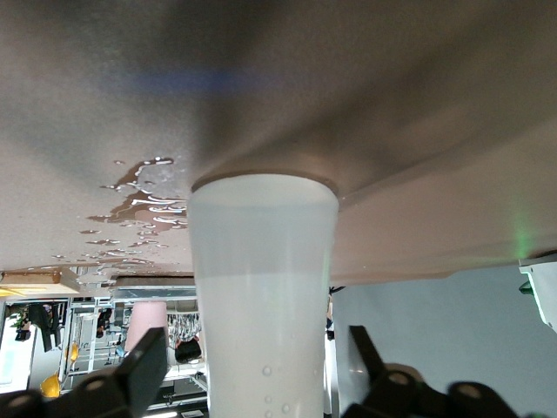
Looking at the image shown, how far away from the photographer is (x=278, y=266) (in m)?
0.122

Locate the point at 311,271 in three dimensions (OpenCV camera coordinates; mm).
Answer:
(12, 23, 128)

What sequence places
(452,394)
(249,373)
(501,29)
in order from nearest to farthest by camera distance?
(501,29) → (452,394) → (249,373)

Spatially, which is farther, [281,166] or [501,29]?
[281,166]

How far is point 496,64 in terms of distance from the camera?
7.3cm

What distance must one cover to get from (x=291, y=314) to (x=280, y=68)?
0.084 m

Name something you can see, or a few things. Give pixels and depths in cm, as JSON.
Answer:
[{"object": "sauce", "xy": [152, 207], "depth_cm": 17.3}]

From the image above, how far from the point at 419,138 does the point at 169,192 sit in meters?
0.104

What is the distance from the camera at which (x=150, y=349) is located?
0.129 metres

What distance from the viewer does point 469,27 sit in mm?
62

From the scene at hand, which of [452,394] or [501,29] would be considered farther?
[452,394]

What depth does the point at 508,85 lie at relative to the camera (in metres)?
0.080

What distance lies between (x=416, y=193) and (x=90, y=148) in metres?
0.140

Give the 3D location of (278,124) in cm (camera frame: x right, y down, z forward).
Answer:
(0.0, -2.4, 9.5)

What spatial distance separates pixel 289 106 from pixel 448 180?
0.312ft

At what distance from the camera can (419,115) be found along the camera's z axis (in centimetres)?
9.3

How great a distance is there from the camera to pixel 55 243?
0.258 metres

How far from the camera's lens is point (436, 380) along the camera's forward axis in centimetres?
147.5
